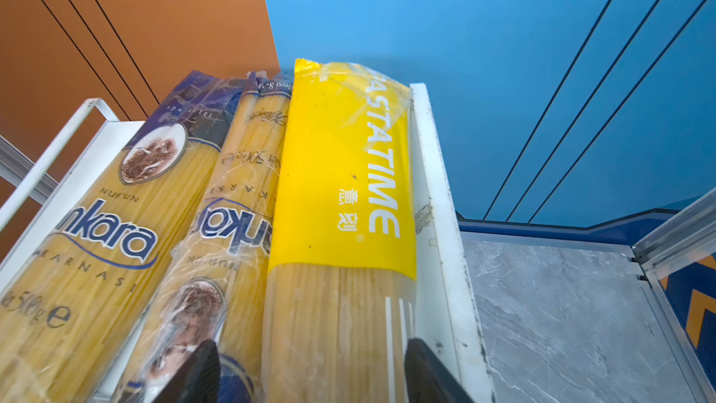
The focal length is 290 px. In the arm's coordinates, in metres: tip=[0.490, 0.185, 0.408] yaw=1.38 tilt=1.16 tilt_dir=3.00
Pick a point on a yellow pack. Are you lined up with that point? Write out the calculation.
Yellow pack: at (342, 187)
Spot straight below the gripper: (318, 364)
Error right in the picture ~ 0.013 m
Error up in the picture ~ 0.073 m
Picture right, in the arm's axes = (cos(yaw), sin(yaw)) = (cos(1.38), sin(1.38)) = (0.190, 0.982)
Picture up, in the arm's axes = (-sin(yaw), cos(yaw)) = (-0.982, 0.190)
Move = error right * picture right + error up * picture up = 0.013 * (0.190, 0.982) + 0.073 * (-0.982, 0.190) = (-0.069, 0.027) m
Target = tip + move = (0.490, 0.185) + (-0.069, 0.027) = (0.421, 0.212) m
Length of the move = sqrt((-0.069)**2 + 0.027**2) = 0.074 m
Lined up (within 0.02 m)? 0.074 >= 0.02, so no
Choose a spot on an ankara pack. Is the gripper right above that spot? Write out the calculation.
Ankara pack: at (225, 228)
Spot straight below the gripper: (318, 364)
Error right in the picture ~ -0.050 m
Error up in the picture ~ 0.063 m
Picture right, in the arm's axes = (cos(yaw), sin(yaw)) = (cos(1.38), sin(1.38)) = (0.190, 0.982)
Picture up, in the arm's axes = (-sin(yaw), cos(yaw)) = (-0.982, 0.190)
Move = error right * picture right + error up * picture up = -0.050 * (0.190, 0.982) + 0.063 * (-0.982, 0.190) = (-0.071, -0.037) m
Target = tip + move = (0.490, 0.185) + (-0.071, -0.037) = (0.419, 0.148) m
Length of the move = sqrt((-0.071)**2 + (-0.037)**2) = 0.080 m
Lined up (within 0.02 m)? 0.080 >= 0.02, so no
